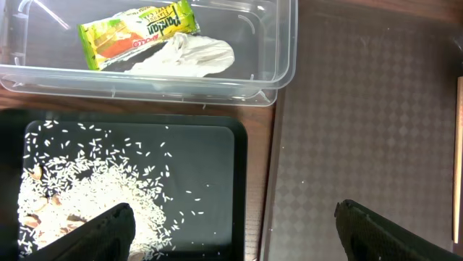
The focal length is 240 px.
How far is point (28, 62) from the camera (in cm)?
27.7
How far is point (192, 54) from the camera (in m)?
0.267
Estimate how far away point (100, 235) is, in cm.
7.6
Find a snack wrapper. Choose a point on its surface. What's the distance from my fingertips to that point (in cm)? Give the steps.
Where the fingertips would meet: pixel (231, 214), depth ~ 9.5 cm
Snack wrapper: pixel (118, 36), depth ~ 27.2 cm
Ahead = object depth - fingertip depth = 27.2 - 9.5 = 17.7 cm
Right of the fingertips ~ -13.3 cm
Down from the fingertips ~ -14.3 cm
Distance = sqrt(ahead**2 + right**2 + down**2) = sqrt(17.7**2 + (-13.3)**2 + (-14.3)**2) = 26.4 cm
